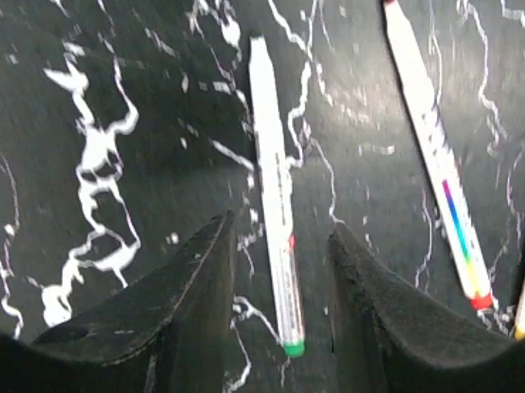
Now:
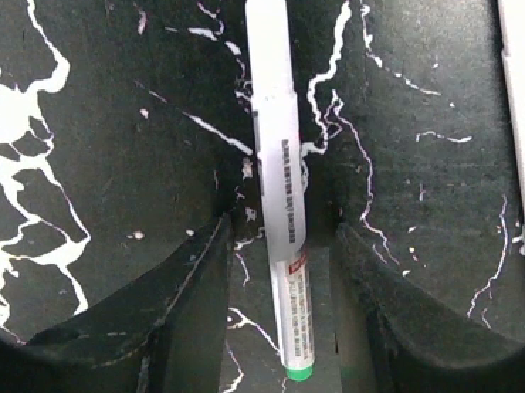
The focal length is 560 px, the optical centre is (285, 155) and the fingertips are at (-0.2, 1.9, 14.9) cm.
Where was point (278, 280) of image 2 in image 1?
[275, 267]
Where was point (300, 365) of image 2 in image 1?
[294, 338]
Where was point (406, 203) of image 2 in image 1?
[358, 199]
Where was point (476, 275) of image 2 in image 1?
[414, 256]
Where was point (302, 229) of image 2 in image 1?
[290, 222]
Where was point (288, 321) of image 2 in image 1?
[285, 297]
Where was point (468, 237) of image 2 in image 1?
[404, 224]
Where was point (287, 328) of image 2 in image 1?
[284, 309]
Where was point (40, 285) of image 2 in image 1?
[98, 289]
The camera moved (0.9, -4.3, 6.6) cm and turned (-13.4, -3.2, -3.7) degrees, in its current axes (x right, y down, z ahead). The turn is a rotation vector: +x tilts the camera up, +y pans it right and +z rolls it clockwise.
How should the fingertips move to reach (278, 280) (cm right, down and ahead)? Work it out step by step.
In image 1: (275, 267)
Lens distortion: small
Without the rotation = (275, 267) rotated by (13.4, 3.2, 3.7) degrees = (303, 135)
Shift in y = 135 - 280 = -145 px
Pixels from centre = 135 - 155 = -20 px
Depth = (focal length * move down - pixels from centre * move ahead) / shift = (560 * (-4.3) - (-20) * 6.6) / (-145) = (-2408 - (-132)) / (-145) = -2276 / (-145) = 15.7 cm
Right of the camera = (x - centre x) * depth / focal length = (278 - 285) * 15.7 / 560 = -0.2 cm
Down from the camera = (y - centre y) * depth / focal length = (280 - 155) * 15.7 / 560 = 3.5 cm
From the fingertips = (right, down, depth) - fingertips = (-0.2, 3.5, 15.7) - (-0.2, 1.9, 14.9) = (0.0, 1.6, 0.8) cm
Between the fingers? maybe
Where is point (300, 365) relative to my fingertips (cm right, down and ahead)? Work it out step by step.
In image 1: (294, 338)
Lens distortion: small
Without the rotation = (294, 338) rotated by (13.4, 3.2, 3.7) degrees = (317, 202)
Shift in y = 202 - 365 = -163 px
Pixels from centre = 202 - 155 = 47 px
Depth = (focal length * move down - pixels from centre * move ahead) / shift = (560 * (-4.3) - 47 * 6.6) / (-163) = (-2408 - 310.2) / (-163) = -2718.2 / (-163) = 16.7 cm
Right of the camera = (x - centre x) * depth / focal length = (300 - 285) * 16.7 / 560 = 0.4 cm
Down from the camera = (y - centre y) * depth / focal length = (365 - 155) * 16.7 / 560 = 6.3 cm
From the fingertips = (right, down, depth) - fingertips = (0.4, 6.3, 16.7) - (-0.2, 1.9, 14.9) = (0.6, 4.4, 1.8) cm
Between the fingers? no
